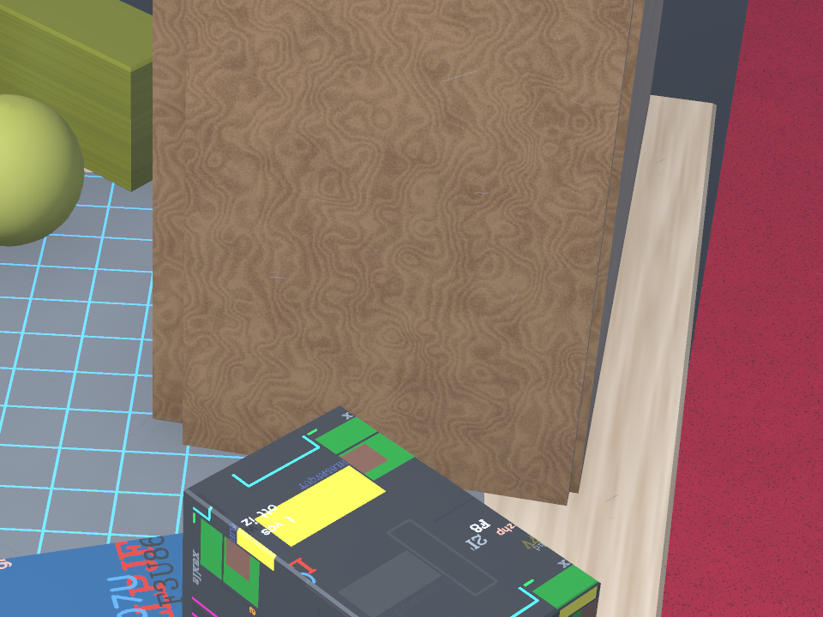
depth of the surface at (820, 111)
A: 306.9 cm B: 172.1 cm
A: 306.9 cm
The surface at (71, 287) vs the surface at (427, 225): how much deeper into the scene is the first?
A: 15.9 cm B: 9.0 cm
A: 15.9 cm
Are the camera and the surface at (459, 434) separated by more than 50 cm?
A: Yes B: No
A: Yes
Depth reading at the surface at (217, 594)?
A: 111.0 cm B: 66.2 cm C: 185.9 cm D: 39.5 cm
B: 66.2 cm
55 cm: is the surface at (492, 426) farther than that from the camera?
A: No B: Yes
B: Yes
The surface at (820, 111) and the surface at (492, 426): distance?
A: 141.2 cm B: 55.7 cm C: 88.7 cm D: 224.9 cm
D: 224.9 cm
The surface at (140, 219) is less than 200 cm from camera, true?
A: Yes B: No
A: Yes
